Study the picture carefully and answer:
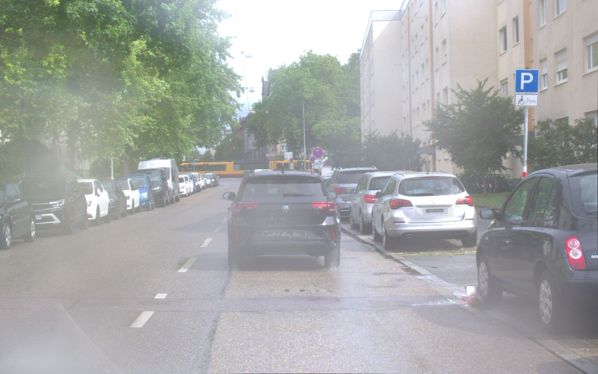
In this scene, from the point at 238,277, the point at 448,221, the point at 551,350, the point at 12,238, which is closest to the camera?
the point at 551,350

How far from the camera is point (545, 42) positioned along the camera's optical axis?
4822 cm

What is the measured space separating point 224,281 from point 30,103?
107ft

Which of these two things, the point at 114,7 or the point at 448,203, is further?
the point at 114,7

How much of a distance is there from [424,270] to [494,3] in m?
45.1

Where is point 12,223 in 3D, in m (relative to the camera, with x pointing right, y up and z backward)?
(-5.80, -0.83, -21.78)

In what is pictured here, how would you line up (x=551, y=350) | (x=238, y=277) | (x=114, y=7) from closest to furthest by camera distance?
(x=551, y=350) → (x=238, y=277) → (x=114, y=7)

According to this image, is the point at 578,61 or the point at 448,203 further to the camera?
the point at 578,61

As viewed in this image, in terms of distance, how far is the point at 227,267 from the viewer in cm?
1569

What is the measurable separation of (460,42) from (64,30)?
3498 centimetres

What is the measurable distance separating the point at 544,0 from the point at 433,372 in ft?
139

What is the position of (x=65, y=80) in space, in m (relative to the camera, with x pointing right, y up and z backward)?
(-9.69, 4.28, -44.74)

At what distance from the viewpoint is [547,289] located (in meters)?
9.70

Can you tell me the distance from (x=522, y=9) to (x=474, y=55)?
6097 millimetres

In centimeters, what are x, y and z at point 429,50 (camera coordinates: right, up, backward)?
(960, 958, -7754)

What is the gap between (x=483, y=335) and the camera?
9756mm

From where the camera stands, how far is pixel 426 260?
65.3 ft

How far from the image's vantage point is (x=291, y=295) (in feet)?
44.2

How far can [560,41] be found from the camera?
45.0m

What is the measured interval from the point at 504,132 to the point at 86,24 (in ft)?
72.9

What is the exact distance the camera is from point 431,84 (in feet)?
249

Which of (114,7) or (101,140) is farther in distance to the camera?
(101,140)

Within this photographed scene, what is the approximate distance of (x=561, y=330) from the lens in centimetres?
935
